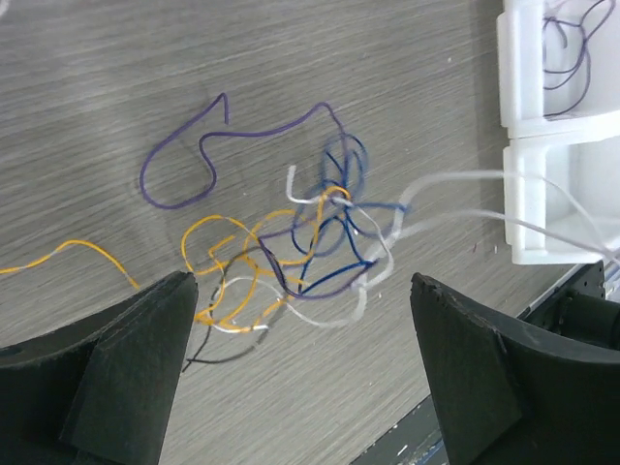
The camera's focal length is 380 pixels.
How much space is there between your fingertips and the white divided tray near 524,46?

I'd put it at 30.2 cm.

